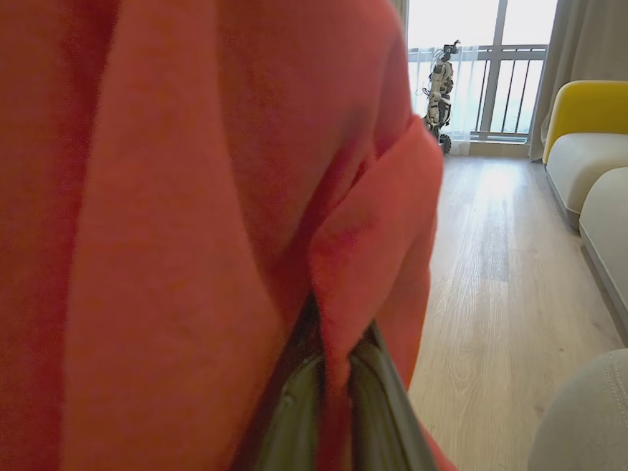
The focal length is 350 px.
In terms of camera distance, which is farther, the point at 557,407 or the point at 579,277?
the point at 579,277

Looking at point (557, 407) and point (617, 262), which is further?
point (617, 262)

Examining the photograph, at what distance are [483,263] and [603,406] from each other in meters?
1.06

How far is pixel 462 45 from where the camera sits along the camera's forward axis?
10.651 ft

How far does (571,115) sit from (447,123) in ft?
4.00

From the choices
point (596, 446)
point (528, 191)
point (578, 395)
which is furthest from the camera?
point (528, 191)

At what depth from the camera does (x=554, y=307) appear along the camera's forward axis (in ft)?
3.50

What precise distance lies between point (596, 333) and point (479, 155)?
9.163 feet

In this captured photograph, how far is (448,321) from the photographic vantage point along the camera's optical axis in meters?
1.03

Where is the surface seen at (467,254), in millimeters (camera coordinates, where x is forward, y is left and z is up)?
(1423, -628, -80)

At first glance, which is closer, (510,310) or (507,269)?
(510,310)

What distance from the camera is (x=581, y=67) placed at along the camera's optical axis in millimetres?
2759

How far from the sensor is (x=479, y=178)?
2.57 meters

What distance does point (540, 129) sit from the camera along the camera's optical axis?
302.6 centimetres

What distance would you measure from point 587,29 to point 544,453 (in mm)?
3529

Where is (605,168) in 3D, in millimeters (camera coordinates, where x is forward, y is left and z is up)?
(1403, -1221, 280)

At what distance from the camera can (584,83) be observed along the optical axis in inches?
87.34

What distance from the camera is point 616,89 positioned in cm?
210.6

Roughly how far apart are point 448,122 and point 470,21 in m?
0.93

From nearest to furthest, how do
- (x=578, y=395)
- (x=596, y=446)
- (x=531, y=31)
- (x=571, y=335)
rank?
(x=596, y=446) → (x=578, y=395) → (x=571, y=335) → (x=531, y=31)

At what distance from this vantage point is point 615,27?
8.328ft

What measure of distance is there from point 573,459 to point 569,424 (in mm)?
45

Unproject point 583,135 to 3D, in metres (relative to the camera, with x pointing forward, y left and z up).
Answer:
(2.005, -1.604, 0.599)
